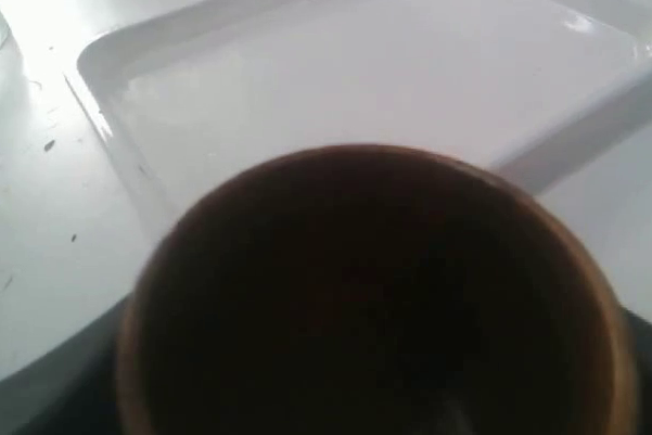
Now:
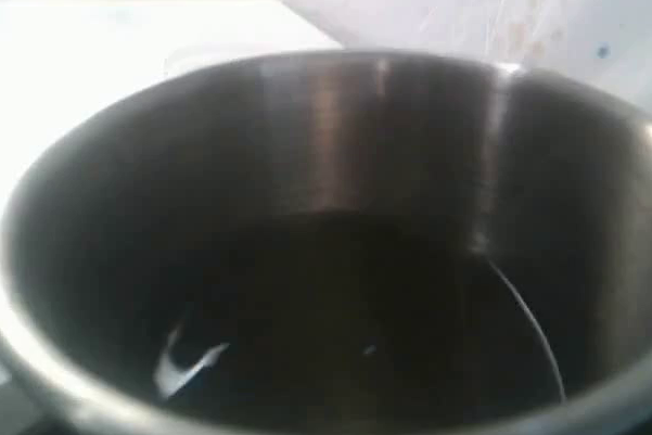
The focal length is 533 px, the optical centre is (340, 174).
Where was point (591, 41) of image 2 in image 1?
out of view
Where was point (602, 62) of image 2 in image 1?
out of view
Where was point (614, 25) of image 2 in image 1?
out of view
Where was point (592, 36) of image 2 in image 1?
out of view
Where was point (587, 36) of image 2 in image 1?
out of view
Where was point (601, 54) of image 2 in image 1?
out of view
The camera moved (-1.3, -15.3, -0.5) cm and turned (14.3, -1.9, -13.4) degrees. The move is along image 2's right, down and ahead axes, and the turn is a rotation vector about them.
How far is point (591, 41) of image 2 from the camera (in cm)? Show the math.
Same point in image 1: out of view, so can't triangulate
Depth by eye ≈ 55.5 cm
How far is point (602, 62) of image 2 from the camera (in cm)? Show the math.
Same point in image 1: out of view, so can't triangulate
Depth by eye ≈ 54.9 cm
